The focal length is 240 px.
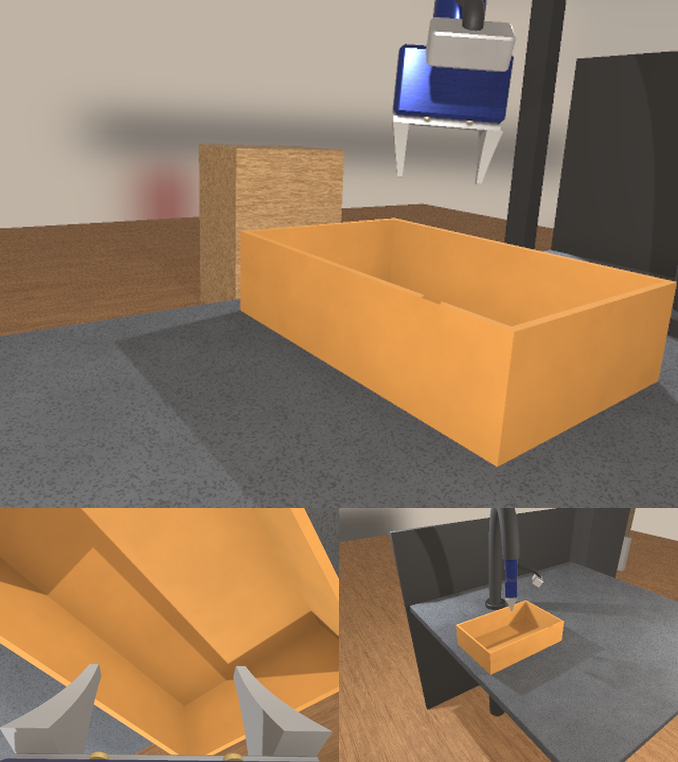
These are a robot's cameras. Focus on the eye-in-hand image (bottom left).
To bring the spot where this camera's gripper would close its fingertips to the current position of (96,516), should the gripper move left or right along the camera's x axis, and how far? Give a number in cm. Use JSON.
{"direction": "left", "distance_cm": 6.1}

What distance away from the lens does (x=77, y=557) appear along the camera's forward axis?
0.721 feet

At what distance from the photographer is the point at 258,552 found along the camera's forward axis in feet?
0.73

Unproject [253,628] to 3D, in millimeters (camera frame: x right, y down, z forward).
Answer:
(94, -8, 266)

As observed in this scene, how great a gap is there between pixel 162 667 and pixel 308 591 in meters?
0.17

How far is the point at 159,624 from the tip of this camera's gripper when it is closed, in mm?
153

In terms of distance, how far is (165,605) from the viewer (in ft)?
0.81

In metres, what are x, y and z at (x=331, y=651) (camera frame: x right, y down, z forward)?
(0.160, 0.016, 0.234)

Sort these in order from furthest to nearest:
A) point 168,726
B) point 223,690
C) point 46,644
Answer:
point 223,690 > point 168,726 > point 46,644

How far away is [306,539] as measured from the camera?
0.469 ft

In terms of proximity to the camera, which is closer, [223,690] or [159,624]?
[159,624]

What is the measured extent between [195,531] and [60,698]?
0.601ft

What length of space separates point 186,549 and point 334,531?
0.14 m

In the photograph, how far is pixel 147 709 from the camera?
0.26 m

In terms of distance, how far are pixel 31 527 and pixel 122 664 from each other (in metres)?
0.16

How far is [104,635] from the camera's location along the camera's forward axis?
0.867 feet

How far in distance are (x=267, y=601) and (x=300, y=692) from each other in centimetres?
9.6

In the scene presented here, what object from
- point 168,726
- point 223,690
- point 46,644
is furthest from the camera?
point 223,690

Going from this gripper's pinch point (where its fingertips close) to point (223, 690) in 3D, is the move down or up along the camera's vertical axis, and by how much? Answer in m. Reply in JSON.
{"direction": "down", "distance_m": 0.054}

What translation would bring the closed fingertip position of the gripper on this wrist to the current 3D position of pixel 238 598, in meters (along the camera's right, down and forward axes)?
(0.073, -0.054, 0.138)

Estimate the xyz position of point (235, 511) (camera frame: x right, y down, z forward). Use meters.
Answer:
(0.057, -0.106, 0.204)

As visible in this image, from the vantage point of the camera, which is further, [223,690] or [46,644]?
[223,690]

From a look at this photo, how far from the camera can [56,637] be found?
21.2 centimetres

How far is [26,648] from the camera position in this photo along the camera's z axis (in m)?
0.18

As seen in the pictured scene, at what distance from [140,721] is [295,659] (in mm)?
176

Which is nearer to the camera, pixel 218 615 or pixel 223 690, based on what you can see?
pixel 218 615

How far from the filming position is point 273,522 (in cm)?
17.5
